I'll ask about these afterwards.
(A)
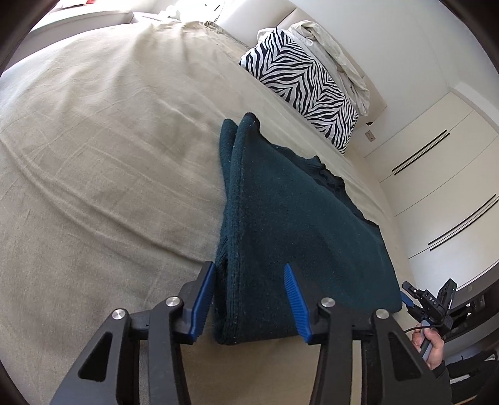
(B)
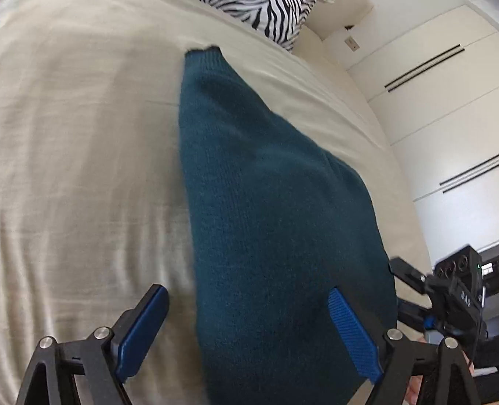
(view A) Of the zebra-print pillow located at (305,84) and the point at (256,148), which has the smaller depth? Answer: The point at (256,148)
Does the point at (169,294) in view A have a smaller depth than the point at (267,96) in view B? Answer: Yes
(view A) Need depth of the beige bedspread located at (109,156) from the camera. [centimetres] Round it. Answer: Roughly 11 centimetres
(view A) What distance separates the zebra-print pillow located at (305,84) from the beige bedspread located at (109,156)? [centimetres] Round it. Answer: Roughly 73 centimetres
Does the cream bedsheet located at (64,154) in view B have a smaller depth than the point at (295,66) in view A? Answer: Yes
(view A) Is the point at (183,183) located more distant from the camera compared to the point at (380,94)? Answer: No
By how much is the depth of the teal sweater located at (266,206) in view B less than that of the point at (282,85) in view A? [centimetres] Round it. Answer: 45 centimetres
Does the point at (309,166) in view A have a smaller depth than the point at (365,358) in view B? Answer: No
